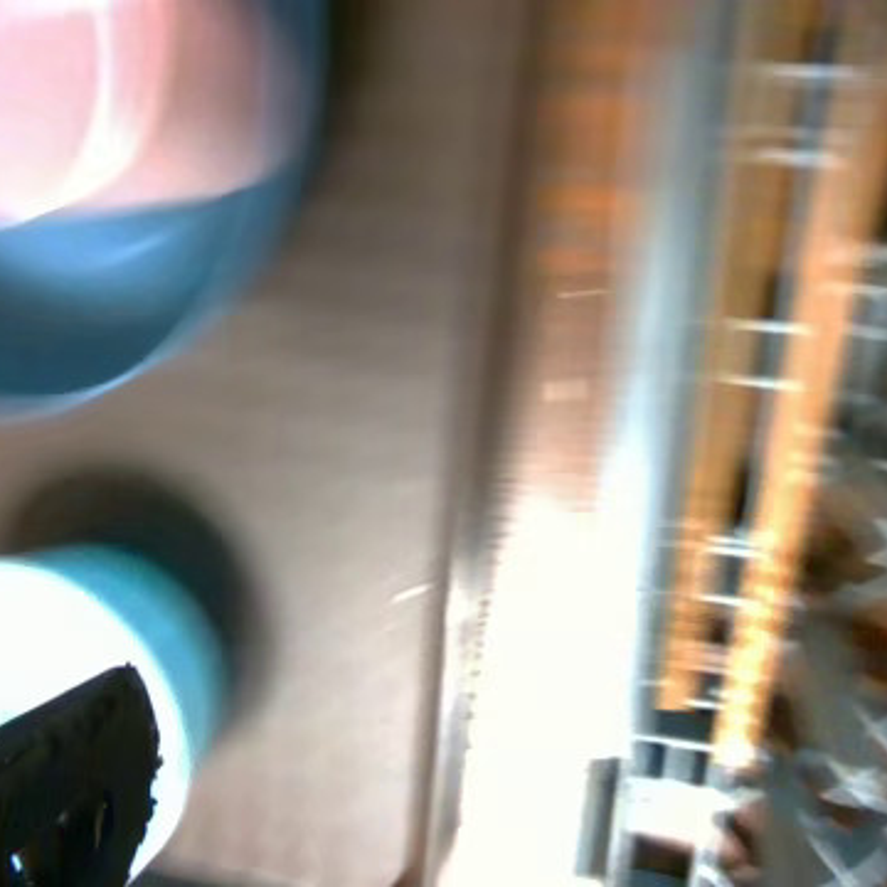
Prompt: In the photo, does the blue plate at x=13, y=319 appear to the left of the hand? True or false?
Response: true

Prompt: Along the approach vector, what's the offset from the TCP to the blue plate at x=13, y=319?
Response: 18.2 cm

